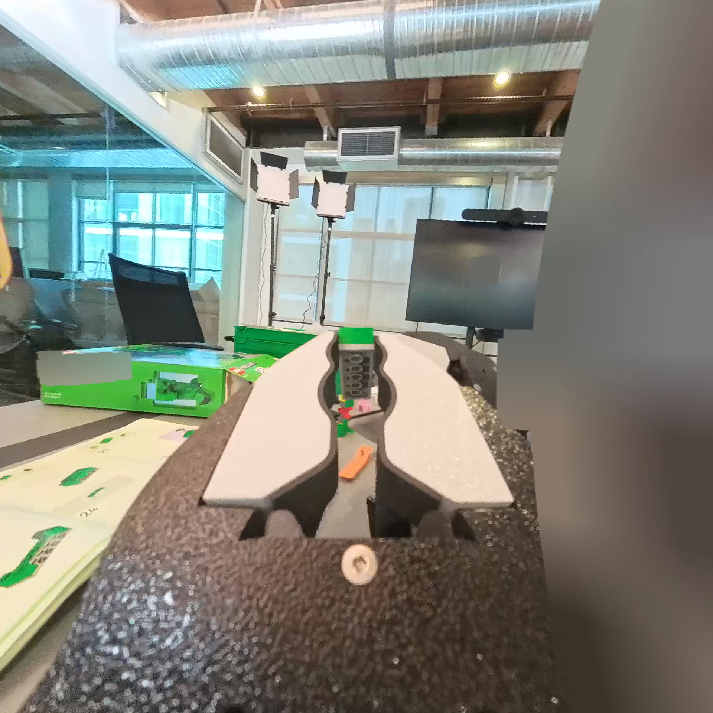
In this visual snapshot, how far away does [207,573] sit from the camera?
1.91 inches

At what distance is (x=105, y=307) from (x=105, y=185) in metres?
2.435

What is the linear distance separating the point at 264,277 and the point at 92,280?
219.7 centimetres

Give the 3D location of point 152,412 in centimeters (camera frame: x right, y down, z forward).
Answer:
(-30.3, 8.3, 44.4)

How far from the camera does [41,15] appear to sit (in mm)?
1899

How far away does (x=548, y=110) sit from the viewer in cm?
304.3

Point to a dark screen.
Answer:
(474, 270)

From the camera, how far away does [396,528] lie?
0.218 m

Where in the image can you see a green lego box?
(135, 382)

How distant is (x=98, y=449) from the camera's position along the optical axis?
1.037ft

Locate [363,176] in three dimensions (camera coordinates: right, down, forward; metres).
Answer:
(0.094, -2.465, 4.098)

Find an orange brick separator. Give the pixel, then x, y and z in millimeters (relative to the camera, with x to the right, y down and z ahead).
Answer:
[357,461], at (1, 119, 339)

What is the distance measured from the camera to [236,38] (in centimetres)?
216.6

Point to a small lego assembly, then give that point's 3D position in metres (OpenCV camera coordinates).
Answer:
(355,372), at (-0.001, 0.007, 0.136)

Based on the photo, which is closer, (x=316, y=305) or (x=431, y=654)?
(x=431, y=654)

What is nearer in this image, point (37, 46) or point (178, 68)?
point (37, 46)

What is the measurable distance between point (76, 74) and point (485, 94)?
11.686 feet

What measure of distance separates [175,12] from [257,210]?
1906mm

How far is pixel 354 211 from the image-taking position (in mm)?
4324

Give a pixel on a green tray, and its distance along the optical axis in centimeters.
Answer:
[270, 339], 66.9 centimeters

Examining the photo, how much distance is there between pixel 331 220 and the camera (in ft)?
6.969

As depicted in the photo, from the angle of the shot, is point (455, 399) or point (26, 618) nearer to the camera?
point (455, 399)

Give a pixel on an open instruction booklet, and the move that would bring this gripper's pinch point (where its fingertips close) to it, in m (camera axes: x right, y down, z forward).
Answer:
[58,501], offset (-0.229, 0.120, 0.085)
